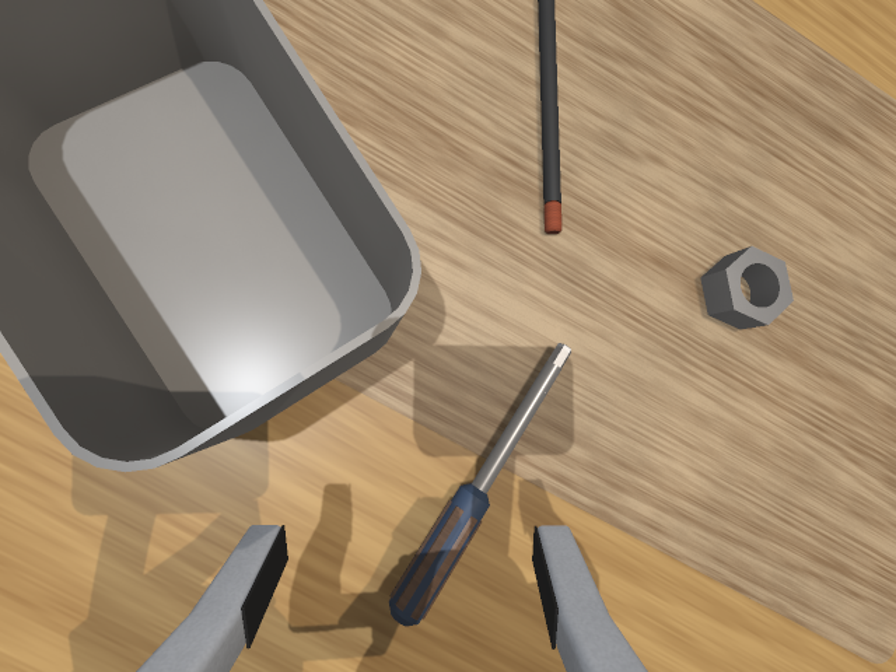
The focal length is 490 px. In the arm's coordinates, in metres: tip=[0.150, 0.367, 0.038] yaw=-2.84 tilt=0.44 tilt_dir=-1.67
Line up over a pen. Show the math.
Pen: pixel (549, 118)
Spot straight below the gripper: (390, 488)
Gap right in the image ≈ 0.068 m
Gap up in the image ≈ 0.164 m
Image right, in the arm's axes = (cos(yaw), sin(yaw)) = (cos(-2.84), sin(-2.84)) = (-0.955, -0.297)
Image up, in the arm's axes = (-sin(yaw), cos(yaw)) = (0.297, -0.955)
Move = gap right × image right + gap up × image up = 0.068 × (-0.955, -0.297) + 0.164 × (0.297, -0.955) = (-0.016, -0.177) m
New position = tip + move = (0.150, 0.367) + (-0.016, -0.177) = (0.134, 0.190) m
Distance to move = √((-0.016)² + (-0.177)²) = 0.178 m
Lined up before moving (within 0.02 m)? 0.178 ≥ 0.02, so no
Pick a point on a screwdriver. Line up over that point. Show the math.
Screwdriver: pixel (465, 511)
Spot straight below the gripper: (390, 488)
Gap right in the image ≈ 0.027 m
Gap up in the image ≈ -0.006 m
Image right, in the arm's axes = (cos(yaw), sin(yaw)) = (cos(-2.84), sin(-2.84)) = (-0.955, -0.297)
Image up, in the arm's axes = (-sin(yaw), cos(yaw)) = (0.297, -0.955)
Move = gap right × image right + gap up × image up = 0.027 × (-0.955, -0.297) + (-0.006) × (0.297, -0.955) = (-0.028, -0.002) m
New position = tip + move = (0.150, 0.367) + (-0.028, -0.002) = (0.122, 0.365) m
Distance to move = √((-0.028)² + (-0.002)²) = 0.028 m
Lined up before moving (within 0.02 m)? 0.028 ≥ 0.02, so no
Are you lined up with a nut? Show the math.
Nut: pixel (759, 282)
Spot straight below the gripper: (390, 488)
Gap right in the image ≈ 0.174 m
Gap up in the image ≈ 0.094 m
Image right, in the arm's axes = (cos(yaw), sin(yaw)) = (cos(-2.84), sin(-2.84)) = (-0.955, -0.297)
Image up, in the arm's axes = (-sin(yaw), cos(yaw)) = (0.297, -0.955)
Move = gap right × image right + gap up × image up = 0.174 × (-0.955, -0.297) + 0.094 × (0.297, -0.955) = (-0.138, -0.141) m
New position = tip + move = (0.150, 0.367) + (-0.138, -0.141) = (0.012, 0.226) m
Distance to move = √((-0.138)² + (-0.141)²) = 0.197 m
Lined up (within 0.02 m)? 0.197 ≥ 0.02, so no
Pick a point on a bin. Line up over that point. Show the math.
Bin: pixel (181, 226)
Spot straight below the gripper: (390, 488)
Gap right in the image ≈ -0.085 m
Gap up in the image ≈ 0.104 m
Image right, in the arm's axes = (cos(yaw), sin(yaw)) = (cos(-2.84), sin(-2.84)) = (-0.955, -0.297)
Image up, in the arm's axes = (-sin(yaw), cos(yaw)) = (0.297, -0.955)
Move = gap right × image right + gap up × image up = -0.085 × (-0.955, -0.297) + 0.104 × (0.297, -0.955) = (0.112, -0.074) m
New position = tip + move = (0.150, 0.367) + (0.112, -0.074) = (0.262, 0.293) m
Distance to move = √(0.112² + (-0.074)²) = 0.134 m
Lined up before moving (within 0.02 m)? 0.134 ≥ 0.02, so no
